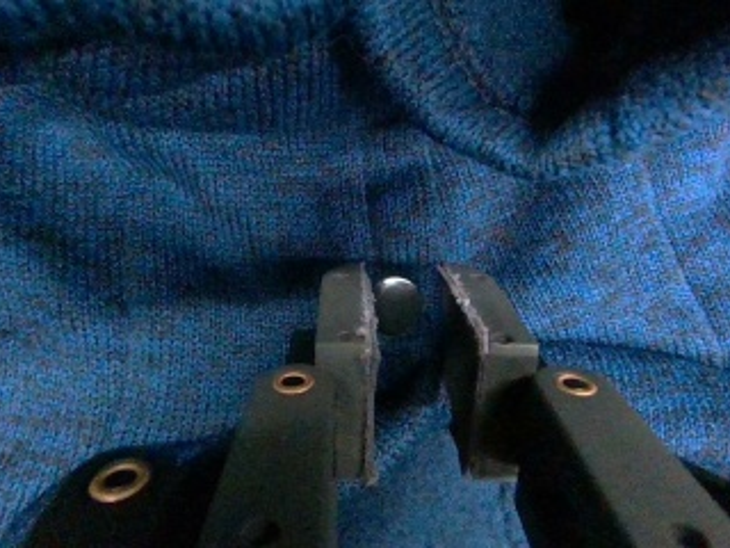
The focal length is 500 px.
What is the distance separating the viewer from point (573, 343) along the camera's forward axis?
108mm

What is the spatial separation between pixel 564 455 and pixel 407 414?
0.147 feet

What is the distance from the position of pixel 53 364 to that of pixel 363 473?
0.207 feet

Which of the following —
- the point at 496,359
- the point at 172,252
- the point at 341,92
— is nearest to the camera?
the point at 496,359

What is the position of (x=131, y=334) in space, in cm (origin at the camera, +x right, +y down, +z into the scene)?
(-4.6, 1.2, 9.7)

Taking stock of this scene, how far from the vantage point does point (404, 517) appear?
103mm

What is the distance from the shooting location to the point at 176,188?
97 millimetres

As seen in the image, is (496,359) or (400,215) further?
(400,215)

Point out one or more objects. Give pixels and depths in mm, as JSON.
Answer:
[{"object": "blue knit", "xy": [108, 229], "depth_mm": 95}, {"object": "small dark button", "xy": [398, 304], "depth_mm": 102}]

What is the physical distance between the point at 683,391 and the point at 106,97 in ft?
0.439

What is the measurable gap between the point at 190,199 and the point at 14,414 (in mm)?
52

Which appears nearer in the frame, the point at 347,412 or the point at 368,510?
the point at 347,412

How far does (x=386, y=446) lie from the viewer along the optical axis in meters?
0.101

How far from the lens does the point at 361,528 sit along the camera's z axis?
0.101 metres

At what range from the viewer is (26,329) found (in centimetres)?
9.4

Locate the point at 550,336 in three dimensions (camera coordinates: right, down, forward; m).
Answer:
(0.039, 0.013, 0.105)

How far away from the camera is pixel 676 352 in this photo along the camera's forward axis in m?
0.114

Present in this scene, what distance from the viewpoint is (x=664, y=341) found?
111 millimetres
